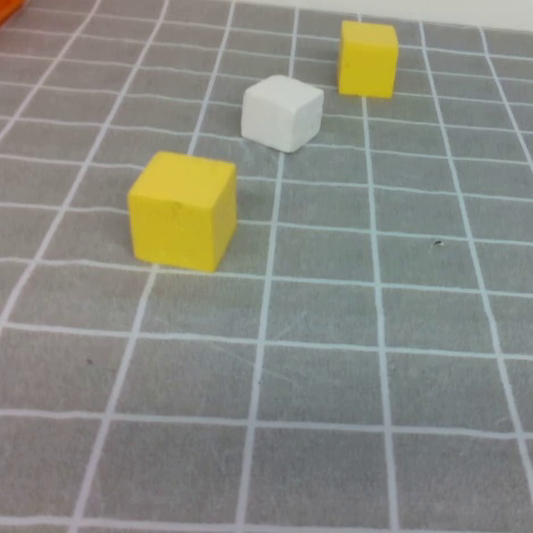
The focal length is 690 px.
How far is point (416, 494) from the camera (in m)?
0.243
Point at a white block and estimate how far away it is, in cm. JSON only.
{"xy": [281, 107], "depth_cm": 38.2}
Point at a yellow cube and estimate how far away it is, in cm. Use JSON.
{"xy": [183, 199], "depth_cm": 29.0}
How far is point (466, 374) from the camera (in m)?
0.288
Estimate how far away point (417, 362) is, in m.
0.290
